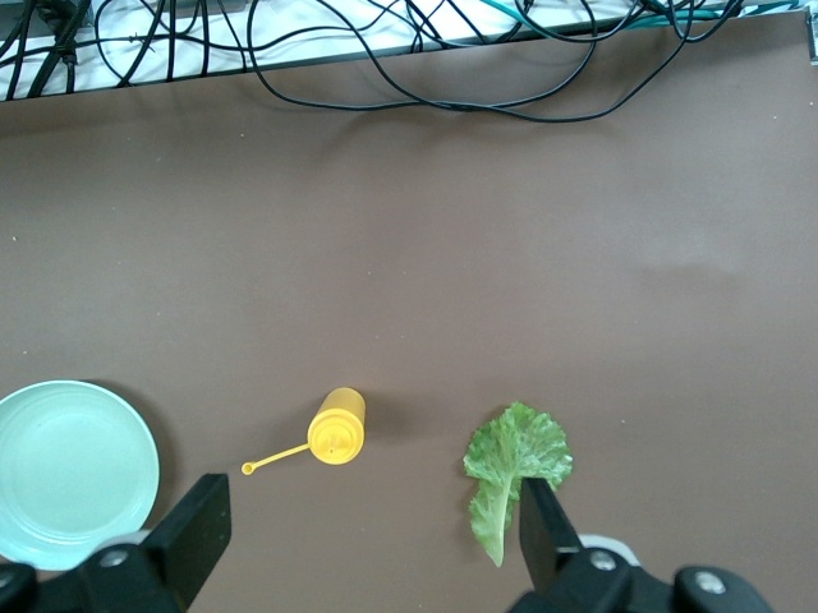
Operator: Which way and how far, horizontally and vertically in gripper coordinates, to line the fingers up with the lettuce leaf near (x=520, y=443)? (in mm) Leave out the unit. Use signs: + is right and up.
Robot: +137, -138
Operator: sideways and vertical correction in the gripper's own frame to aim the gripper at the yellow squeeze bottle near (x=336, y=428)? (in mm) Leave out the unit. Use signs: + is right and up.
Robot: -50, -68
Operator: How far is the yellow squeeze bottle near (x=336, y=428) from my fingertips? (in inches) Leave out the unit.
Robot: 10.1
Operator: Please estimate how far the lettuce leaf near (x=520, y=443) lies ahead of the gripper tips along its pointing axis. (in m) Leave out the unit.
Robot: 0.379
